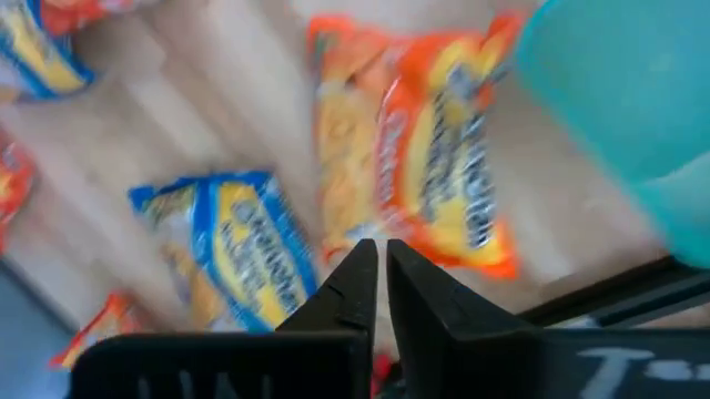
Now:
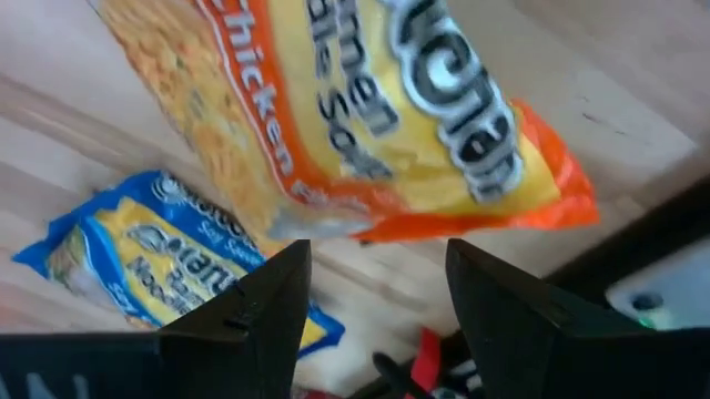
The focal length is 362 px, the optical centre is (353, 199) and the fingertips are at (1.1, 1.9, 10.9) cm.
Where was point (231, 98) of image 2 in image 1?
[368, 157]
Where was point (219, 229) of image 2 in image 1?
[288, 224]
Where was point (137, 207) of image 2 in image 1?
[252, 191]
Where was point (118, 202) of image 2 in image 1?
[243, 183]
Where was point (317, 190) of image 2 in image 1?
[398, 215]
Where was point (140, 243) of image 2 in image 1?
[236, 213]
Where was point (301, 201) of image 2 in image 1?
[383, 219]
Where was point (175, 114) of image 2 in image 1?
[329, 152]
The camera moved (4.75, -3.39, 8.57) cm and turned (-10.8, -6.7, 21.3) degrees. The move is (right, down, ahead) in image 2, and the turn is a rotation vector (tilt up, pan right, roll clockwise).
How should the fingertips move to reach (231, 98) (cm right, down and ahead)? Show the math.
Match in image 1: (368, 157)
Lens distortion: small
With the camera's turn undone = (368, 157) rotated by (10.8, 6.7, -21.3) degrees = (381, 75)
Parallax in x = 381 − 231 = 150 px
Pixels from centre = 381 − 353 = 28 px
Depth = (focal length × move right − pixels from centre × move ahead) ÷ parallax = (362 × 4.75 − 28 × 8.57) ÷ 150 = (1719.5 − 239.96) ÷ 150 = 1479.54 ÷ 150 = 9.9 cm
Right of the camera = (x − centre x) × depth ÷ focal length = (231 − 353) × 9.9 ÷ 362 = -3.3 cm
Down from the camera = (y − centre y) × depth ÷ focal length = (98 − 199) × 9.9 ÷ 362 = -2.8 cm
Offset = (right, down, depth) − fingertips = (-3.3, -2.8, 9.9) − (1.1, 1.9, 10.9) = (-4.4, -4.7, -1.0) cm
Is that point where the fingertips would close? no
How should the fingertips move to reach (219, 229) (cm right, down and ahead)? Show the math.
Match in image 1: (288, 224)
Lens distortion: small
With the camera's turn undone = (288, 224) rotated by (10.8, 6.7, -21.3) degrees = (331, 171)
Parallax in x = 331 − 219 = 112 px
Pixels from centre = 331 − 353 = -22 px
Depth = (focal length × move right − pixels from centre × move ahead) ÷ parallax = (362 × 4.75 − (-22) × 8.57) ÷ 112 = (1719.5 − (-188.54)) ÷ 112 = 1908.04 ÷ 112 = 17.0 cm
Right of the camera = (x − centre x) × depth ÷ focal length = (219 − 353) × 17.0 ÷ 362 = -6.3 cm
Down from the camera = (y − centre y) × depth ÷ focal length = (229 − 199) × 17.0 ÷ 362 = 1.4 cm
Offset = (right, down, depth) − fingertips = (-6.3, 1.4, 17.0) − (1.1, 1.9, 10.9) = (-7.4, -0.5, 6.1) cm
Is that point where the fingertips would close? no
